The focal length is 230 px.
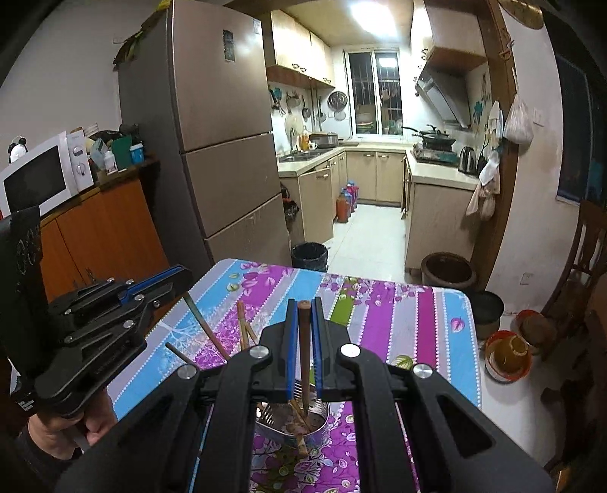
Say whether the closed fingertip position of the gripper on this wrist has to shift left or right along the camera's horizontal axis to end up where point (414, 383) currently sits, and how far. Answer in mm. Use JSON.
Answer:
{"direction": "right", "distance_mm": 35}

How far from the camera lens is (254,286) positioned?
0.63 meters

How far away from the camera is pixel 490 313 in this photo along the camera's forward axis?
1027 millimetres

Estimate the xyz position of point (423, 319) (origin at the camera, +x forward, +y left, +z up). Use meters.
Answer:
(0.465, -0.272, -0.155)

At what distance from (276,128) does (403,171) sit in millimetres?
1586

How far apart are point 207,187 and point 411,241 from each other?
4.456 ft

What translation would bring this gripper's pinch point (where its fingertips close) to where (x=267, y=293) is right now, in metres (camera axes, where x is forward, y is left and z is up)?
(0.474, 0.099, -0.076)

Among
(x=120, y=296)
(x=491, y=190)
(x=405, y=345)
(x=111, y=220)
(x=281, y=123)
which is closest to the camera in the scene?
(x=120, y=296)

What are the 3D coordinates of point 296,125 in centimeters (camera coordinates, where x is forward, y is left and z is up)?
(253.9, 10.3, 152.5)

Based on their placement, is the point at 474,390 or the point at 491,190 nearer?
the point at 474,390

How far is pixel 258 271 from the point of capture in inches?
27.27

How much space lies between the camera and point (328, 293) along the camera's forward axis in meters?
0.58

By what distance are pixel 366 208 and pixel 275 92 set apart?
71.46 inches

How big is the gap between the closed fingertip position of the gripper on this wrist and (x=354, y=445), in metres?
0.31

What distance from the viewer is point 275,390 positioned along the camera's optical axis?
0.213 ft

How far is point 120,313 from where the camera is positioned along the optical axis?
10.0 centimetres

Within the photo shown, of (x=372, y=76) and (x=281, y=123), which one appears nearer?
(x=281, y=123)

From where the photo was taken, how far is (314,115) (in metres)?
2.93

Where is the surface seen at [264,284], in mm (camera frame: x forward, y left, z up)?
(636, 112, -95)

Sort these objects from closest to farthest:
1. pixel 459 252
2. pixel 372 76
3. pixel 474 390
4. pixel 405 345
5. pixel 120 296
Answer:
pixel 120 296, pixel 474 390, pixel 405 345, pixel 459 252, pixel 372 76

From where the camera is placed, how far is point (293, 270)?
0.68 m

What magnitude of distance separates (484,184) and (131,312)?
145.0cm

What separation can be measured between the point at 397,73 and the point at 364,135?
1135 millimetres

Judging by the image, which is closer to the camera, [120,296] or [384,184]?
[120,296]

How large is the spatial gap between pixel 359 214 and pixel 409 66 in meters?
2.27

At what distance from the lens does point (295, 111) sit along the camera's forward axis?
2479 mm

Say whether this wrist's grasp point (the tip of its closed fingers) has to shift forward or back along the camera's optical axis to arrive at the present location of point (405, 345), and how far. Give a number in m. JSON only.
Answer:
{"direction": "forward", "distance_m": 0.286}
